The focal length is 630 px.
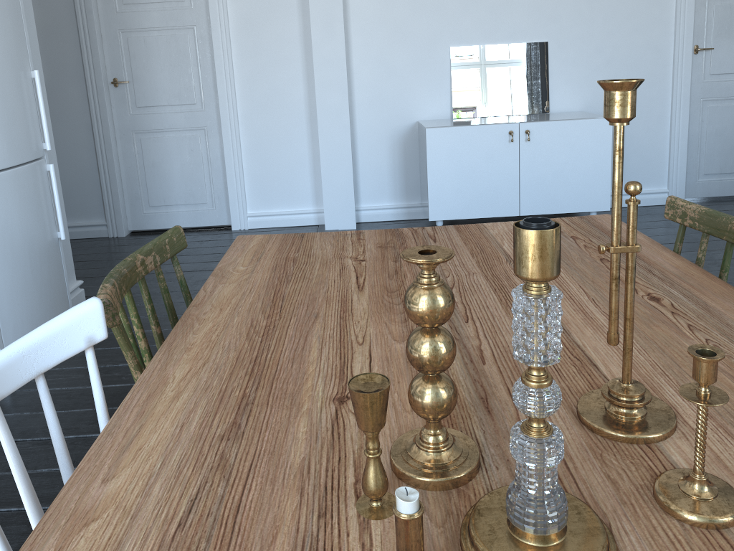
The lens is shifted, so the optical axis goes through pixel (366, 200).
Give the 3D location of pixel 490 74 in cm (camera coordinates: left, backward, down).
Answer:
(-88, -450, -89)

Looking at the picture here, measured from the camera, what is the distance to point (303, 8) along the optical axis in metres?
4.41

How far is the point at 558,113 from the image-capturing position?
25.3ft

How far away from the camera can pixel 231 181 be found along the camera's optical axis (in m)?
4.63

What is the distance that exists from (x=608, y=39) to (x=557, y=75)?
43cm

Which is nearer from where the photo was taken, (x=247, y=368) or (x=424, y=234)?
(x=247, y=368)

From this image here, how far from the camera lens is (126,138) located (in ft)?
15.2

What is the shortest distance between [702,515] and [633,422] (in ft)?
0.52

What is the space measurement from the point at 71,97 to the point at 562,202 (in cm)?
350

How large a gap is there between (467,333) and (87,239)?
14.1 feet

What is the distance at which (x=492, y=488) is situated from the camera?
2.16 feet

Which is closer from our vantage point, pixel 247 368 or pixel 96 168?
pixel 247 368

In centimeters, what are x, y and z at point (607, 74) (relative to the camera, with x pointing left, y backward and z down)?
(-173, -454, -90)

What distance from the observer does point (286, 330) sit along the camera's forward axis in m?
1.08

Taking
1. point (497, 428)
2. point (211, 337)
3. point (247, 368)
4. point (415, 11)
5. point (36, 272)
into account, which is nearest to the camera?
point (497, 428)

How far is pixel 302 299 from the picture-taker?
1.22 m

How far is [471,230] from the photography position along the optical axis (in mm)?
1655

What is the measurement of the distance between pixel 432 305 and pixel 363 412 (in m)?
0.12

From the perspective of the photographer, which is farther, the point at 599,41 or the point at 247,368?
the point at 599,41

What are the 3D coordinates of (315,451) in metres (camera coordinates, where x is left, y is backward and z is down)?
(0.06, -0.74, 0.29)

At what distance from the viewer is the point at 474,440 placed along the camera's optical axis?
0.75 m

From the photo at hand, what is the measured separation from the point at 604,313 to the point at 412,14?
3675mm

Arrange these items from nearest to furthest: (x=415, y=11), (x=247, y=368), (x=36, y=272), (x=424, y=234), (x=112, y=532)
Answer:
1. (x=112, y=532)
2. (x=247, y=368)
3. (x=424, y=234)
4. (x=36, y=272)
5. (x=415, y=11)
